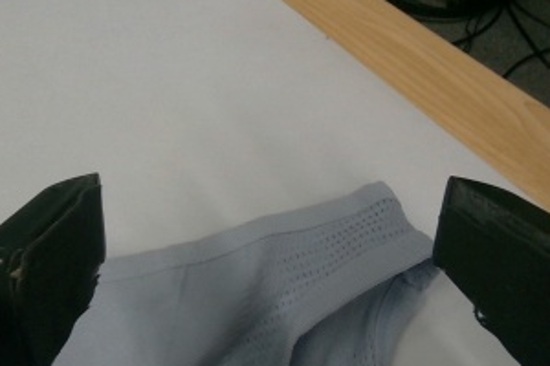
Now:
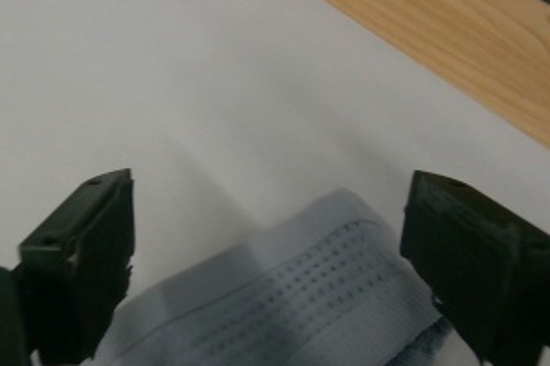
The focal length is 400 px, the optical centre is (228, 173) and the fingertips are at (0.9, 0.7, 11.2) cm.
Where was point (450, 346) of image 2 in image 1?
[436, 287]
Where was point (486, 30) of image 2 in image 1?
[480, 105]
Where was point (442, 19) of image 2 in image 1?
[448, 92]
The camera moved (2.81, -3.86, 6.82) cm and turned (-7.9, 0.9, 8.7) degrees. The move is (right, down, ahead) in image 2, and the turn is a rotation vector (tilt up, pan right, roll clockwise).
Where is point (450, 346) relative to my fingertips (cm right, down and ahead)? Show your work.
Same point in image 1: (436, 287)
Lens distortion: small
With the camera's turn undone = (436, 287) rotated by (7.9, -0.9, -8.7) degrees = (434, 198)
Disparity in y = 198 - 346 = -148 px
Pixels from centre = 198 - 173 = 25 px
Depth = (focal length * move down - pixels from centre * move ahead) / disparity = (400 * (-3.86) - 25 * 6.82) / (-148) = (-1544 - 170.5) / (-148) = -1714.5 / (-148) = 11.6 cm
Right of the camera = (x - centre x) * depth / focal length = (450 - 228) * 11.6 / 400 = 6.4 cm
Down from the camera = (y - centre y) * depth / focal length = (346 - 173) * 11.6 / 400 = 5.0 cm
Offset = (right, down, depth) - fingertips = (6.4, 5.0, 11.6) - (0.9, 0.7, 11.2) = (5.5, 4.3, 0.4) cm
Between the fingers? no
